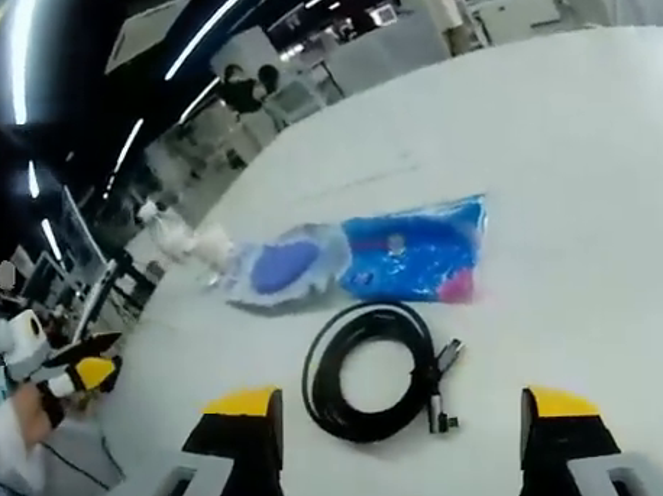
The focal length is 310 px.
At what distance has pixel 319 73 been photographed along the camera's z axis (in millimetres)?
3283

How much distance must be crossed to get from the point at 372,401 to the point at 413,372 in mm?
40

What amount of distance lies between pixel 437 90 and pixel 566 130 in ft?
1.212

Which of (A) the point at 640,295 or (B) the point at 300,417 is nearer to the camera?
(A) the point at 640,295

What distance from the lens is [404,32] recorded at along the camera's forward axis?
0.901 m

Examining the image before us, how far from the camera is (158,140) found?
15.099 feet

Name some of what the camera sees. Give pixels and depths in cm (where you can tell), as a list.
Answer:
- white worktop (637, 177): 15.9 cm
- black cable coil (375, 369)

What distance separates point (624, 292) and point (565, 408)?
0.126 meters

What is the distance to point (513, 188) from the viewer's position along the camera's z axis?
0.247 m

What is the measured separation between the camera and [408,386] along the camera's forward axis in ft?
0.572

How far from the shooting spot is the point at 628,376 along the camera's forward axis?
0.311 ft

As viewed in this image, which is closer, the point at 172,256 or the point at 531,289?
the point at 531,289

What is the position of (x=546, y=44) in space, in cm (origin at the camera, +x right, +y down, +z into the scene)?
(48.2, -51.0, 47.6)

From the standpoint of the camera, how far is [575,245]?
0.559 feet

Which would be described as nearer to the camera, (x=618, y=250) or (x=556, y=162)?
(x=618, y=250)

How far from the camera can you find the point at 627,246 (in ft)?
0.455

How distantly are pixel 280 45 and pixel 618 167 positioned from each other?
3.901m

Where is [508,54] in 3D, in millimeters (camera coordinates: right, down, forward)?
(391, -473, 527)
